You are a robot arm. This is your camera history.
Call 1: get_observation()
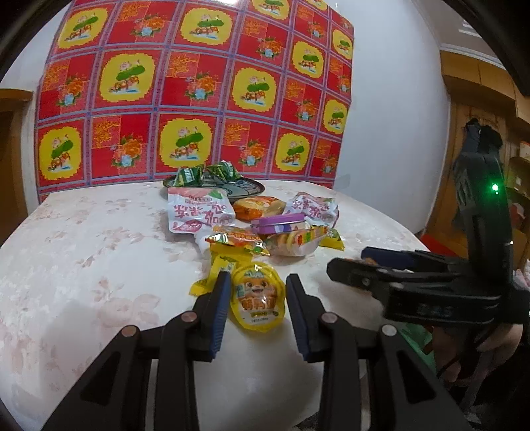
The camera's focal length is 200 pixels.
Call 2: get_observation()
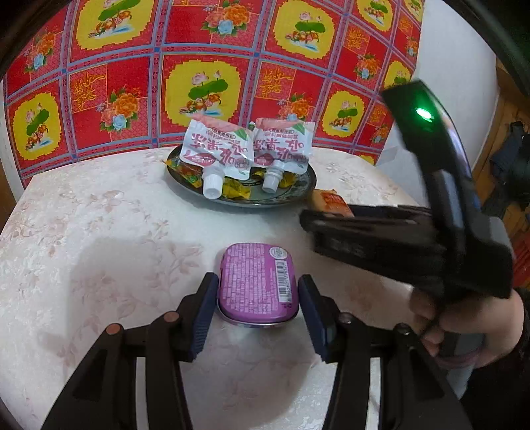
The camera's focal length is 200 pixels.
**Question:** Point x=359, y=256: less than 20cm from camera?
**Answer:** yes

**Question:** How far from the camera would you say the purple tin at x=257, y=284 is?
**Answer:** approx. 11.4cm

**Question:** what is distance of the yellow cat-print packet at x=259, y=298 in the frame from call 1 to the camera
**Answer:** approx. 10.7cm

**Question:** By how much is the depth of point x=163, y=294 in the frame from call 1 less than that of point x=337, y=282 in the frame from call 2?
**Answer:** 2.7cm

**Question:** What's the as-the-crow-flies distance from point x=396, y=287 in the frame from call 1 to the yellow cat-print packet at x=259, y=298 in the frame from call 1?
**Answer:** approx. 7.6cm

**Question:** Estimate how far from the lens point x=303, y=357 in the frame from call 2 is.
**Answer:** approx. 10.4cm

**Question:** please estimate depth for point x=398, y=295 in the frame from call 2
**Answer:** approx. 14.7cm

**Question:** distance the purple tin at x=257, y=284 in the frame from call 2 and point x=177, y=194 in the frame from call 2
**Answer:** approx. 13.0cm

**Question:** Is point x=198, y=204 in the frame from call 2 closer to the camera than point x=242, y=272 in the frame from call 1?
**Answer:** no

